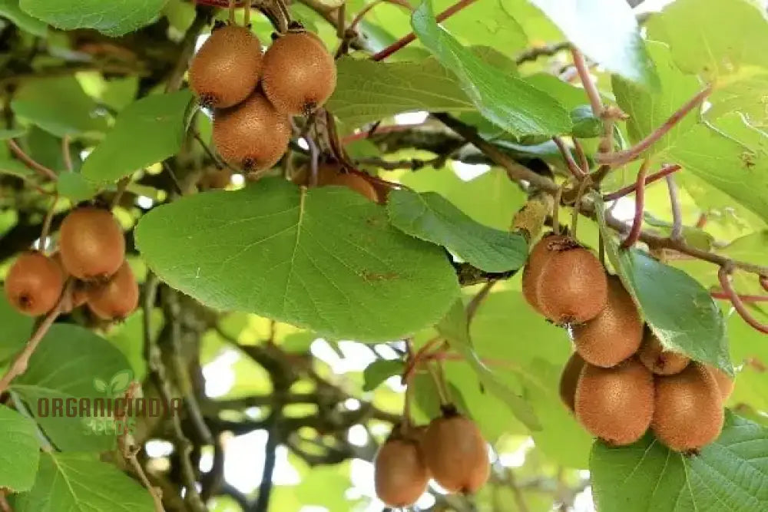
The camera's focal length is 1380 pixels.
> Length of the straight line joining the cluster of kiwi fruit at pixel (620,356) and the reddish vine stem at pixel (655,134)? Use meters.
0.141 meters
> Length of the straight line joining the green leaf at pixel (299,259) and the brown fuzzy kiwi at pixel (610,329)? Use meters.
0.200 meters
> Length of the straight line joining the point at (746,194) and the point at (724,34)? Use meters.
0.125 meters
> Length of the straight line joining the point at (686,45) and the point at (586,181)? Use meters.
0.109 meters
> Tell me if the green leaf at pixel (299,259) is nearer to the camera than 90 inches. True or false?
True
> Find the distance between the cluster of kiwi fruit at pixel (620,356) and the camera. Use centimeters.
86.5 centimeters
